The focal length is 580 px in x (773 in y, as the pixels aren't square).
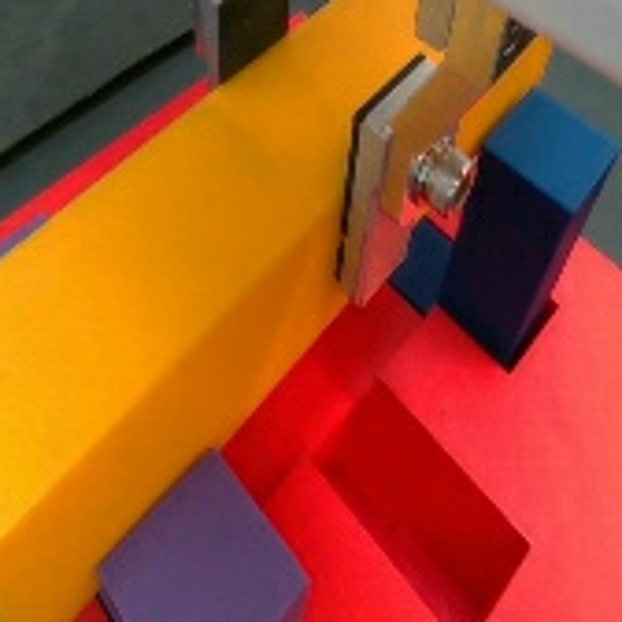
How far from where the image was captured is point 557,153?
0.173 m

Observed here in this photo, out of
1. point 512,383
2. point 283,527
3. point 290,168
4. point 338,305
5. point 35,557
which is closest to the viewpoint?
point 35,557

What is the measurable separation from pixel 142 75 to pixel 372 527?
25.2cm

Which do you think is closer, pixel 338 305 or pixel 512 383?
pixel 338 305

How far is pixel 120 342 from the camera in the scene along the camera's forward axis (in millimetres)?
99

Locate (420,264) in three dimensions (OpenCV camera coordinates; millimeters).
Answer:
(44, -14, 238)

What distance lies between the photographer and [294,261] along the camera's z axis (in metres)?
0.116

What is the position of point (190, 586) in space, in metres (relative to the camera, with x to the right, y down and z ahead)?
(-0.023, 0.040, 0.109)

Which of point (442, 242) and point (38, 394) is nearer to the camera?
point (38, 394)

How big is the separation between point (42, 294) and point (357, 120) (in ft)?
0.207

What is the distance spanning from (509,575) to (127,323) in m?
0.138

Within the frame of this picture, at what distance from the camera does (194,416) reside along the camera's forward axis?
112 millimetres

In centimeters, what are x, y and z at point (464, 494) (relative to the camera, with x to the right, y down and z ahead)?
(5.0, 4.5, 19.2)

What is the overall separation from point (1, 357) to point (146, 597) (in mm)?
43

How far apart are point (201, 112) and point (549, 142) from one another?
10.5 cm

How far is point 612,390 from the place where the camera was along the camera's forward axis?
0.675ft

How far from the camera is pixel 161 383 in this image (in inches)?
3.83

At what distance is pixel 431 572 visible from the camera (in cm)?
21.7

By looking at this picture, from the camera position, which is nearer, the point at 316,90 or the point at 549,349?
the point at 316,90

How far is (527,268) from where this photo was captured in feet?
0.590

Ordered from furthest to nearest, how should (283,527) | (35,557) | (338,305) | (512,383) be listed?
(512,383)
(283,527)
(338,305)
(35,557)

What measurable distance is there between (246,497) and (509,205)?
0.344 feet

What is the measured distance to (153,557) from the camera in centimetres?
11.1
